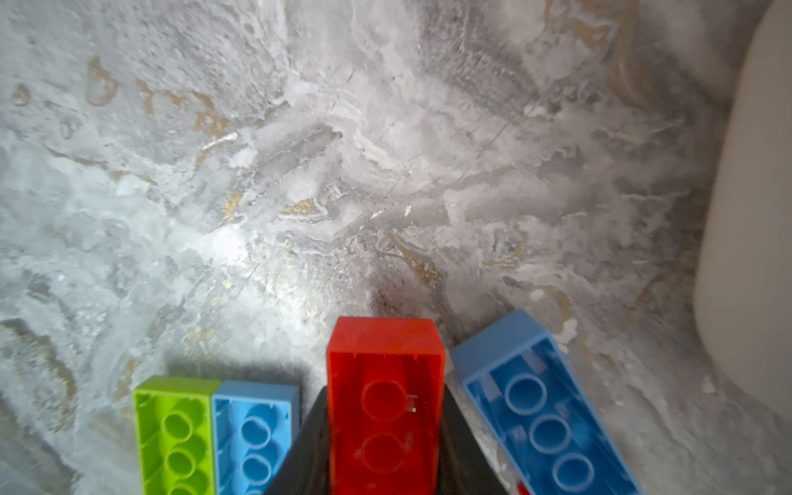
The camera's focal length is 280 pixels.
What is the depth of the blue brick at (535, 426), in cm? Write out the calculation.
Physical span ~ 3.1 cm
Opposite edges: (501, 446), (585, 398)
Span in the image = sqrt((585 - 501)**2 + (446 - 398)**2) = 97 px
Depth = focal length * physical span / span in the image = 280 * 3.1 / 97 = 8.9 cm
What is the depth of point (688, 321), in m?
0.105
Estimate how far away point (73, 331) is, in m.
0.122
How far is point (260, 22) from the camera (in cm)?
9.9
